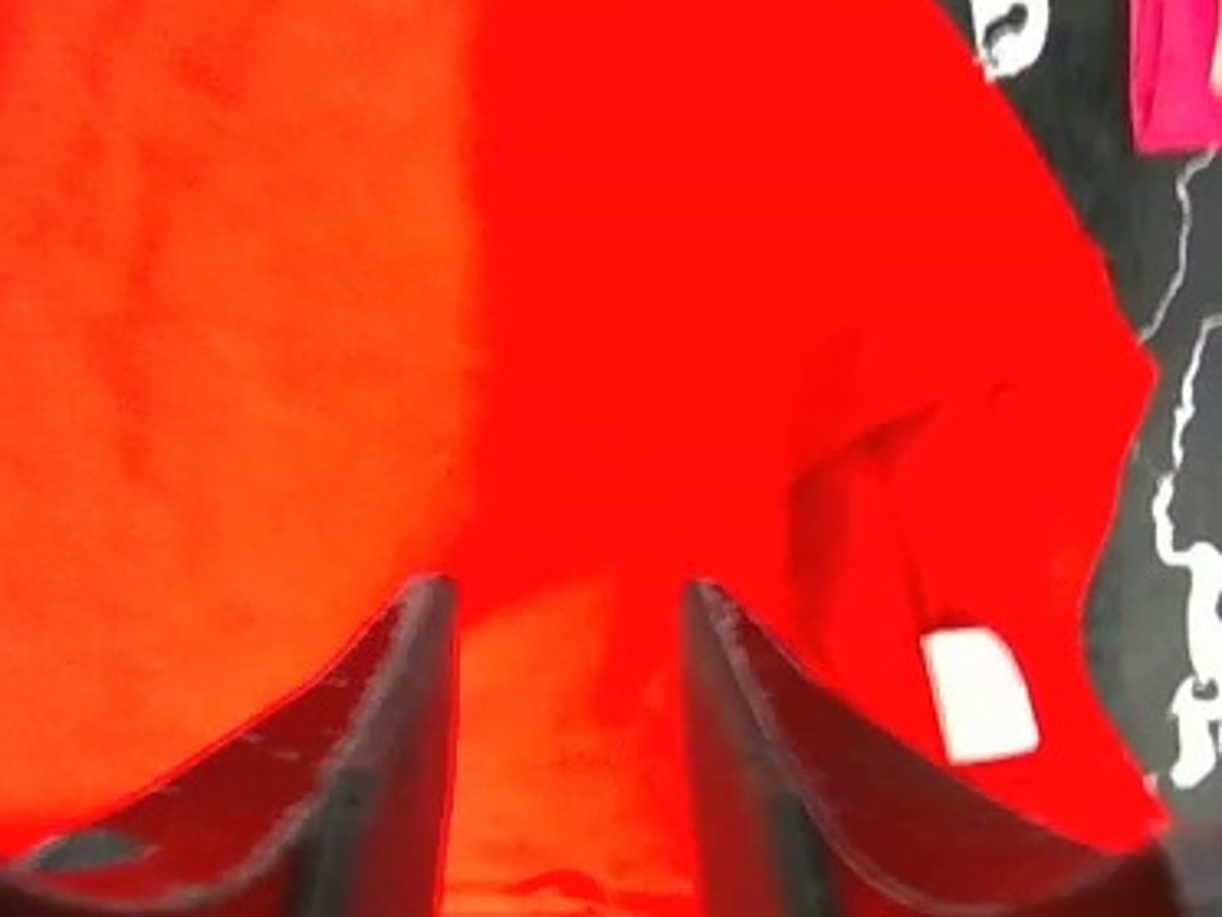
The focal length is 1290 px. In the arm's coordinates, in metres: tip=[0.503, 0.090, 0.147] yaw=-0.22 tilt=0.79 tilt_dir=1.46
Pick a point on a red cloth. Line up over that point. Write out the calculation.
Red cloth: at (254, 129)
Spot straight below the gripper: (638, 479)
Offset right in the picture ≈ -0.084 m
Offset up in the picture ≈ 0.077 m
Picture right, in the arm's axes = (cos(yaw), sin(yaw)) = (cos(-0.22), sin(-0.22)) = (0.976, -0.218)
Picture up, in the arm's axes = (-sin(yaw), cos(yaw)) = (0.218, 0.976)
Move = offset right · picture right + offset up · picture up = -0.084 · (0.976, -0.218) + 0.077 · (0.218, 0.976) = (-0.065, 0.093) m
Target = tip + move = (0.503, 0.090) + (-0.065, 0.093) = (0.438, 0.183) m
Length of the move = √((-0.065)² + 0.093²) = 0.113 m
Lined up before moving (within 0.02 m)? 0.113 ≥ 0.02, so no
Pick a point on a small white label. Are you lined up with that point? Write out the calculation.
Small white label: at (977, 685)
Spot straight below the gripper: (638, 479)
Offset right in the picture ≈ 0.071 m
Offset up in the picture ≈ -0.041 m
Picture right, in the arm's axes = (cos(yaw), sin(yaw)) = (cos(-0.22), sin(-0.22)) = (0.976, -0.218)
Picture up, in the arm's axes = (-sin(yaw), cos(yaw)) = (0.218, 0.976)
Move = offset right · picture right + offset up · picture up = 0.071 · (0.976, -0.218) + (-0.041) · (0.218, 0.976) = (0.060, -0.055) m
Target = tip + move = (0.503, 0.090) + (0.060, -0.055) = (0.563, 0.035) m
Length of the move = √(0.060² + (-0.055)²) = 0.081 m
Lined up (within 0.02 m)? 0.081 ≥ 0.02, so no
